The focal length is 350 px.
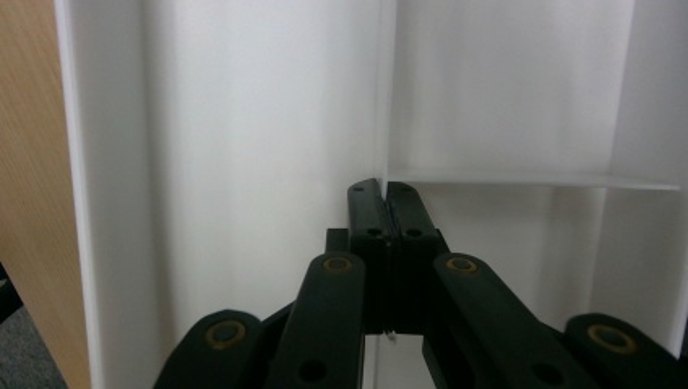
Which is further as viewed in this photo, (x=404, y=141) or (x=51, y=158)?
(x=51, y=158)

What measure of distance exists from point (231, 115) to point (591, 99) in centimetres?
18.2

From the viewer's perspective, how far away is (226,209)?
185mm

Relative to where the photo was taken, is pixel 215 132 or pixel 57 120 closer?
pixel 215 132

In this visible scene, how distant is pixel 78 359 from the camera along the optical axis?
265 mm

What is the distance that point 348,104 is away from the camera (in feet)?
0.581

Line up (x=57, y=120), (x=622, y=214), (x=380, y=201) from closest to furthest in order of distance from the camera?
(x=380, y=201) < (x=622, y=214) < (x=57, y=120)

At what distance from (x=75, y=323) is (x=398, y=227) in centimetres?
28.6

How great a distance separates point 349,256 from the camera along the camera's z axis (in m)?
0.078

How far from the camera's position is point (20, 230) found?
246mm

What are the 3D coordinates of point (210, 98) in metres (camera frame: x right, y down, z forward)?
(-0.067, -0.049, 0.177)

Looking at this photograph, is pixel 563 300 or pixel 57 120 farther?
pixel 57 120

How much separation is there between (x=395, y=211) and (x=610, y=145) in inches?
5.87

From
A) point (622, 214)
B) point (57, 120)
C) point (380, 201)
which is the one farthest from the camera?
point (57, 120)

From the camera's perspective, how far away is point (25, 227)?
0.246 metres

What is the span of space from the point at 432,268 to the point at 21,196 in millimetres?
295

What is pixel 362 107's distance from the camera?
0.580ft

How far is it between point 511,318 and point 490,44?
0.155 m

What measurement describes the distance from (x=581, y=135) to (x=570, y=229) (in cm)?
4.9

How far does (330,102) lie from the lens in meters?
0.177

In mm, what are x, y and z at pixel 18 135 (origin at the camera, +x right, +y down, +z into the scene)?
(-221, -40, 238)

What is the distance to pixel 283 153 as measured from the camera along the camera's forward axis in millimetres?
181

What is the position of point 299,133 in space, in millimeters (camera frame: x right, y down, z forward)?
(-22, -31, 180)
